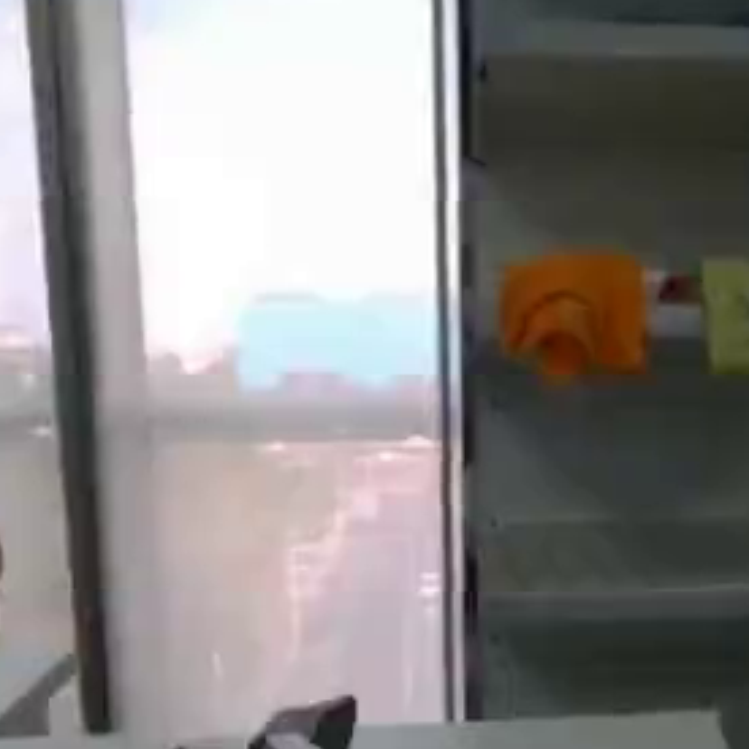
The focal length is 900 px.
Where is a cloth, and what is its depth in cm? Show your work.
Location: (571, 294)
Edges: (500, 317), (644, 317)
Apparent size = 644 − 500 = 144 px
True size ≈ 17.8 cm
Distance from the camera = focal length × true size ÷ apparent size = 900 × 17.8 ÷ 144 = 111.2 cm
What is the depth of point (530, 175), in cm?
148.2
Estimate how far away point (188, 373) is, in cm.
168.4
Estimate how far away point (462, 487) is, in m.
1.030
